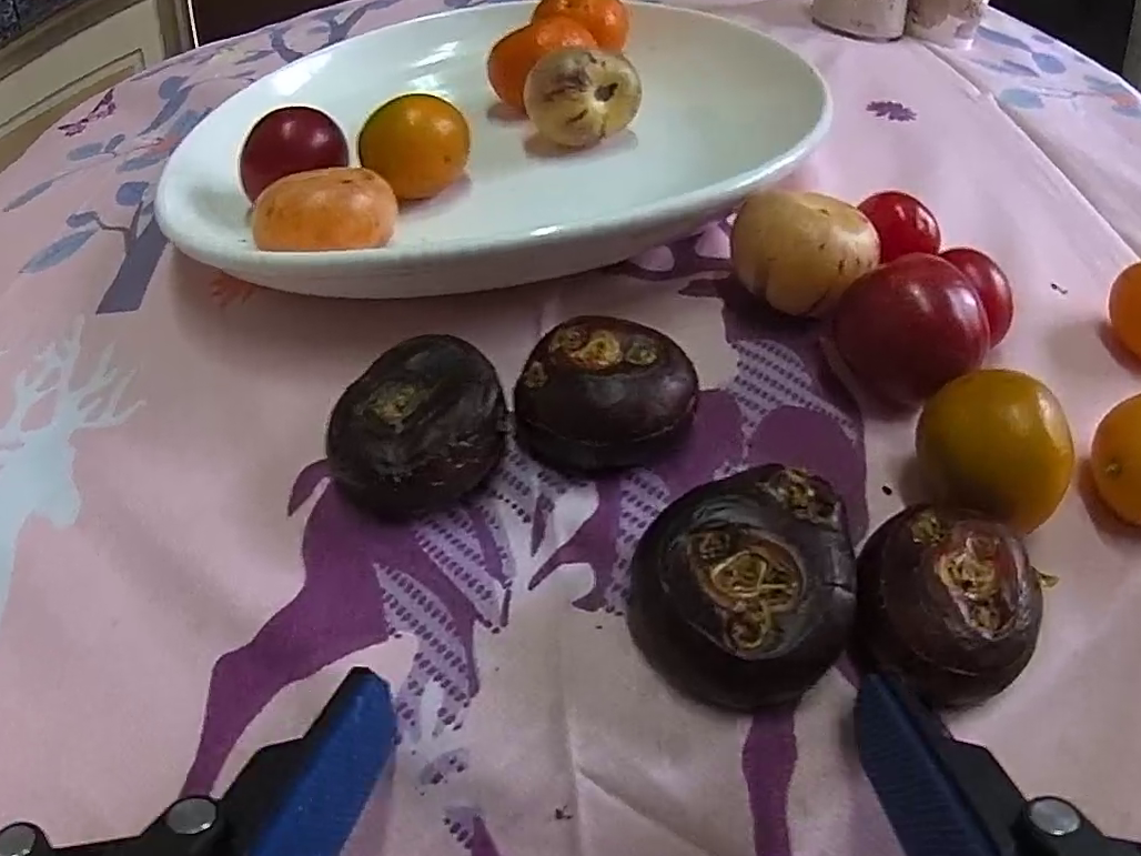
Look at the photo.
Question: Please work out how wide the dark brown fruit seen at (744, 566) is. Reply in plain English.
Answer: Measured across, the dark brown fruit seen at (744, 566) comes to 4.1 centimeters.

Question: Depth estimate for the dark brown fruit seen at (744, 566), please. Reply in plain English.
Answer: The distance between the lens and the dark brown fruit seen at (744, 566) is 11.9 centimeters.

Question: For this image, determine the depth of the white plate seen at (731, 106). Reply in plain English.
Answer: Along the camera's viewing axis, the white plate seen at (731, 106) is 24.6 centimeters out.

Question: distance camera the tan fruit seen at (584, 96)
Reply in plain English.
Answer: Measured from the camera, the tan fruit seen at (584, 96) is 20.5 centimeters away.

